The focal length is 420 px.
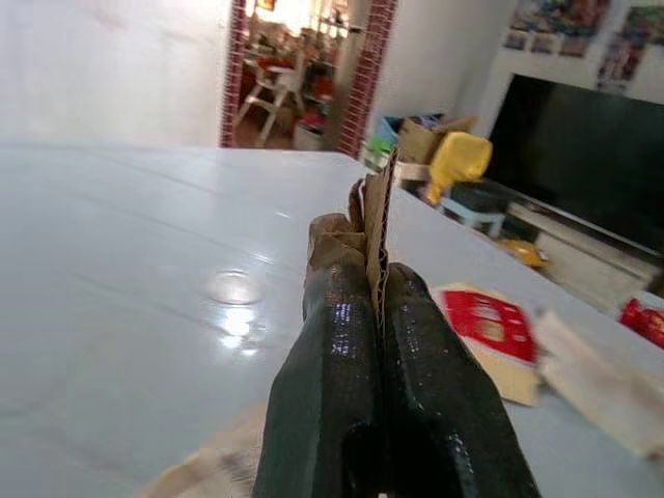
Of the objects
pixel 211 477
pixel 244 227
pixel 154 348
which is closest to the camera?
pixel 211 477

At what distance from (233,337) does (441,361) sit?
0.265 m

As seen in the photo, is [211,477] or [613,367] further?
[613,367]

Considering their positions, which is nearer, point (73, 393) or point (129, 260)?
point (73, 393)

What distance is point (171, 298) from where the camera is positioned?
0.334 metres

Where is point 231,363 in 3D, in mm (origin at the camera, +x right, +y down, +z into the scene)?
(-69, 77, 284)

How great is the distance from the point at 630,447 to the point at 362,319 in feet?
0.982

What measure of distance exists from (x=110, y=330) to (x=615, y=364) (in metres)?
0.413

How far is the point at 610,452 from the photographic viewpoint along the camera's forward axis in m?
0.272

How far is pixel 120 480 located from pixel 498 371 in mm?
237

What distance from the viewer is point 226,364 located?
0.282 m

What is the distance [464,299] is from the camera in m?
0.375

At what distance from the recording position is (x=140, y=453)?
216 mm

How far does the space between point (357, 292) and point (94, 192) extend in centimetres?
49.8

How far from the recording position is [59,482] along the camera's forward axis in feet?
0.643

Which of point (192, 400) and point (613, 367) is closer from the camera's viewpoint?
point (192, 400)

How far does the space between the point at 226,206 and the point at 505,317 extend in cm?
33.9

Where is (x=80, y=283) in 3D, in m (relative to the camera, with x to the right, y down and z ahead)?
(-0.199, 0.027, 0.328)

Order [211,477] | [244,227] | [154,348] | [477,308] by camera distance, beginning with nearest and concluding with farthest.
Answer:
[211,477], [154,348], [477,308], [244,227]

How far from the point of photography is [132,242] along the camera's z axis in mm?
398

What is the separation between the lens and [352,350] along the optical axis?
0.064m

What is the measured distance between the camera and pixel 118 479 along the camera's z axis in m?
0.202

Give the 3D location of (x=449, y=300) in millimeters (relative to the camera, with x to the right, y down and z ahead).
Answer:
(100, 45, 369)
